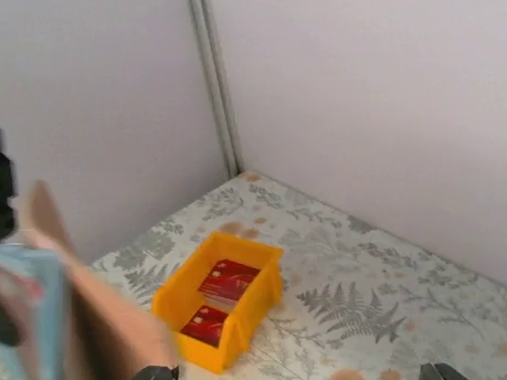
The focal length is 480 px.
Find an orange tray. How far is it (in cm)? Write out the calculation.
Location: (178, 299)
Endpoints: (187, 261), (257, 326)
Apparent size = √((257 - 187)² + (326 - 261)²) = 96 px
True size ≈ 13.2 cm
Distance = focal length · true size / apparent size = 480 · 13.2 / 96 = 66.0 cm
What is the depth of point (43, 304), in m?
0.175
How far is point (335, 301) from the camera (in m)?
0.676
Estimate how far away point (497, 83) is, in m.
0.525
